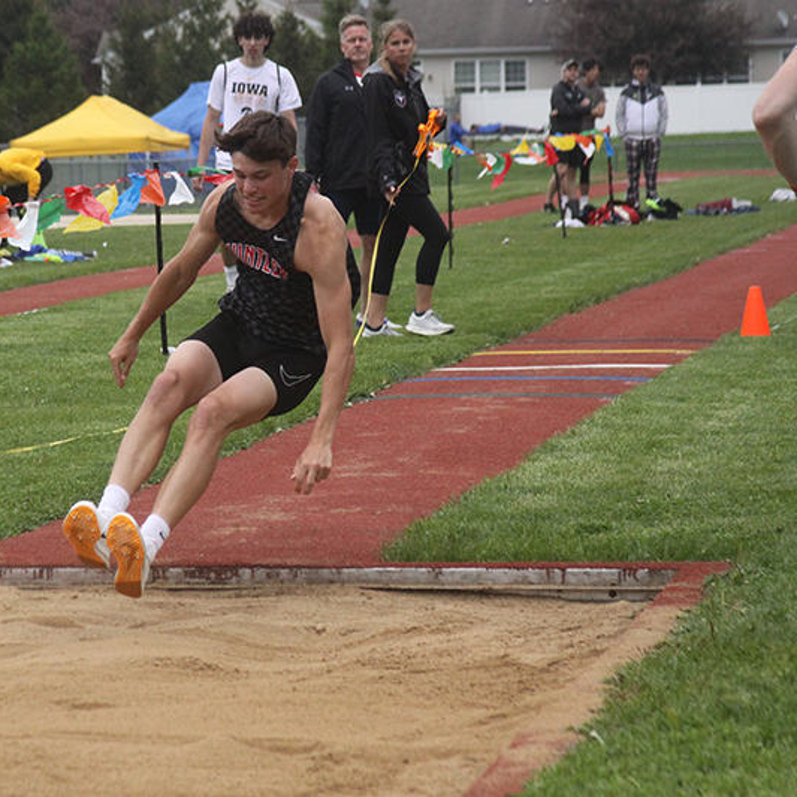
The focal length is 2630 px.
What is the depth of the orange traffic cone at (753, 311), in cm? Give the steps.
Edges: (755, 285), (755, 336)
Physical size: about 36.8 cm
Apparent size = 336 - 285 = 51 px
Depth = focal length * physical size / apparent size = 2630 * 36.8 / 51 = 1897.7 cm
